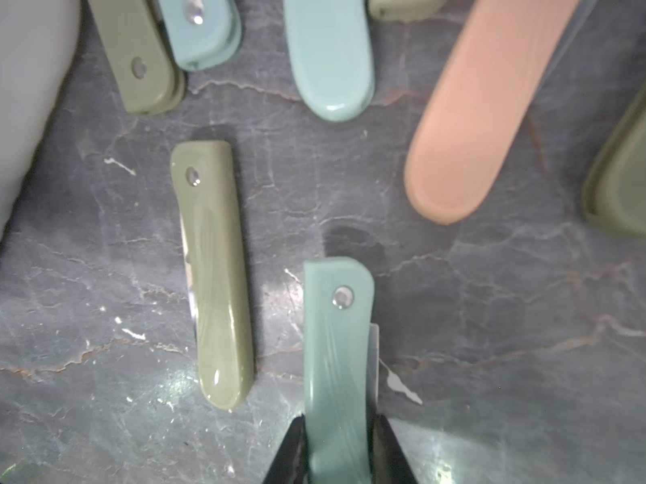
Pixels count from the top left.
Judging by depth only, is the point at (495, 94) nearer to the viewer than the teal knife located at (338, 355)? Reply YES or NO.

YES

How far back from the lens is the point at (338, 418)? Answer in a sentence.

Its depth is about 8.2 centimeters.

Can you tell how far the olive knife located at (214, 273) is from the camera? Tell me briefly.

Maybe 9.9 centimeters.

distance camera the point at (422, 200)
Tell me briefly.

Depth: 7.3 centimeters.

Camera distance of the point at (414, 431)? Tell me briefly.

Roughly 9.9 centimeters.

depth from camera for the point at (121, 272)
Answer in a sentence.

The point at (121, 272) sits about 12.7 centimeters away.

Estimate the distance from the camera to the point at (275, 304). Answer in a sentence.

The point at (275, 304) sits about 10.5 centimeters away.

